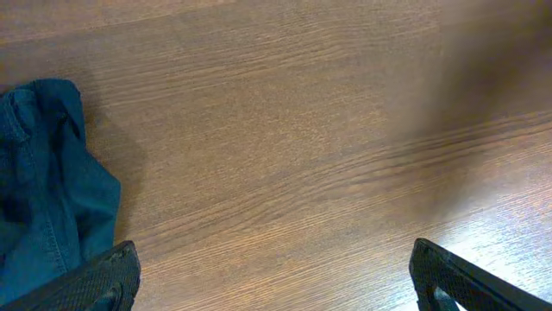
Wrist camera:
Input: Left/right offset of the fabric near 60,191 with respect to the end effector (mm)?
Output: 199 millimetres to the left
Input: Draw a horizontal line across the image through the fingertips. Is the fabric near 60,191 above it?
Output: yes
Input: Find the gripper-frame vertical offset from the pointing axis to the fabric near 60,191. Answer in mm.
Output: 70 millimetres down
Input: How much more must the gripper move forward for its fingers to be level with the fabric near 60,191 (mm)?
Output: about 144 millimetres
